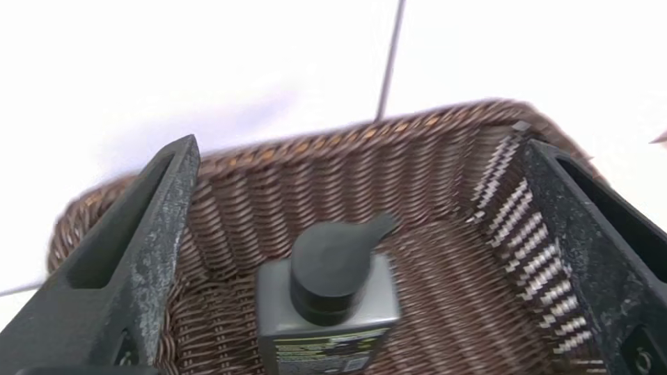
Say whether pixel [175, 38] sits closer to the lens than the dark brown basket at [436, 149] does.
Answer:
Yes.
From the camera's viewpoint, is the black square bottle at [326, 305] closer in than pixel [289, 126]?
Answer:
Yes.
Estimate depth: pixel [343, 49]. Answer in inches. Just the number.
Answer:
8.8
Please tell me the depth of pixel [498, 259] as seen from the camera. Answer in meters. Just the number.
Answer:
0.331
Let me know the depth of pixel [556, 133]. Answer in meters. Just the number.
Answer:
0.284
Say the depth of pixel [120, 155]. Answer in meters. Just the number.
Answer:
0.236
